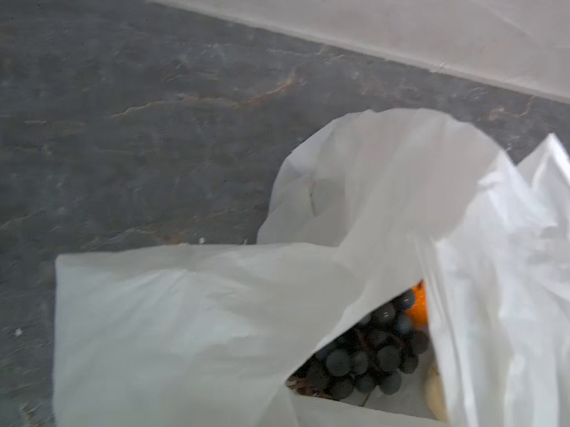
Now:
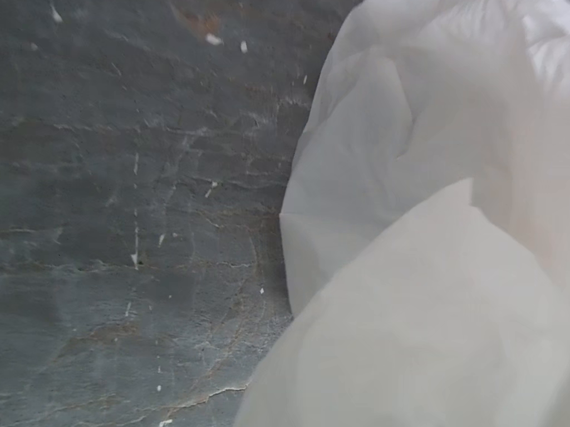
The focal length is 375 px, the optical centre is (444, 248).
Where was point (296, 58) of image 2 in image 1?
[236, 231]
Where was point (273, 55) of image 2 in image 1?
[221, 236]
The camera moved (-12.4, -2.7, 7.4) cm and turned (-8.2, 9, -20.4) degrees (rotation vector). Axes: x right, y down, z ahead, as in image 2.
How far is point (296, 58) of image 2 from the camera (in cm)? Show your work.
Same point in image 1: (236, 231)
Lens distortion: small, but non-square pixels can throw off triangulation
Estimated depth ~ 22.1 cm
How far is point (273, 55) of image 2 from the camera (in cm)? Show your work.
Same point in image 1: (221, 236)
Lens distortion: small, but non-square pixels can throw off triangulation
Estimated depth ~ 21.3 cm
